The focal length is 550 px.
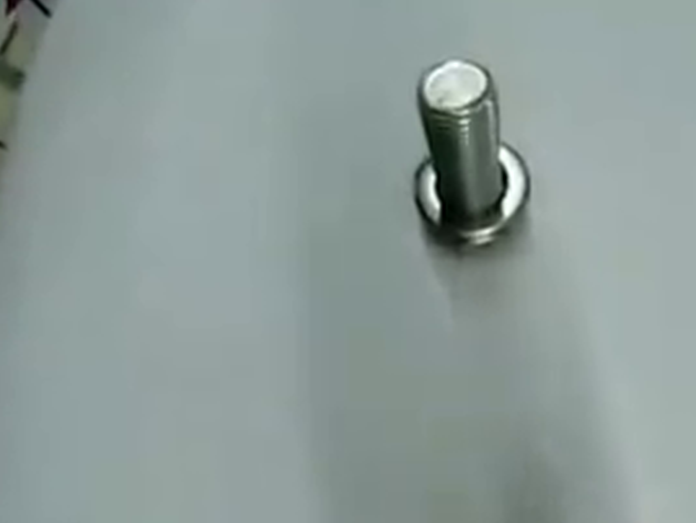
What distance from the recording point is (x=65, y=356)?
211 millimetres

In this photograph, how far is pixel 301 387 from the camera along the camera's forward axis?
173 mm

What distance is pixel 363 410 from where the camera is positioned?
16.5 cm

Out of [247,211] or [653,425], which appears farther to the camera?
[247,211]

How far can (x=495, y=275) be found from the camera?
16.8cm

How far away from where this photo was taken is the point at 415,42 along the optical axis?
216 millimetres

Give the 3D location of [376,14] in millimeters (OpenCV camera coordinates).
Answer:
(6, -110, 230)

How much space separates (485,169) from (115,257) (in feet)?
0.52

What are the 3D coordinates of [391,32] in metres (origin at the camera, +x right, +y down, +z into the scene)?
(0.013, -0.098, 0.222)

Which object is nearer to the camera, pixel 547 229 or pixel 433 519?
pixel 433 519

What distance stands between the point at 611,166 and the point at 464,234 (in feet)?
0.20

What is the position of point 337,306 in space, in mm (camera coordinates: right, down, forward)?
(-3, 15, 180)

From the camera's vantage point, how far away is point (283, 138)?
0.703 feet

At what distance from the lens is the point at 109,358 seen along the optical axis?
7.96 inches

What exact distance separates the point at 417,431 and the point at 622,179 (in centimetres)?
10.8

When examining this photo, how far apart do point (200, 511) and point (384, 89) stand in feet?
0.55

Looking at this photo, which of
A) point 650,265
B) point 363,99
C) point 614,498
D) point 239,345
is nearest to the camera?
point 614,498

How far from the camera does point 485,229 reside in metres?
0.16

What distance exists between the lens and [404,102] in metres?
0.20

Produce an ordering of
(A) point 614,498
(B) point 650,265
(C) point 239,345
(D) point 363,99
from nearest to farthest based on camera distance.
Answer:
(A) point 614,498, (B) point 650,265, (C) point 239,345, (D) point 363,99

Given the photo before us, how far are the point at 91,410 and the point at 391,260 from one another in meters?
0.13

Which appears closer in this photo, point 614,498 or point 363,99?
point 614,498

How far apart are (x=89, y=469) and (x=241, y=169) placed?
0.13 metres
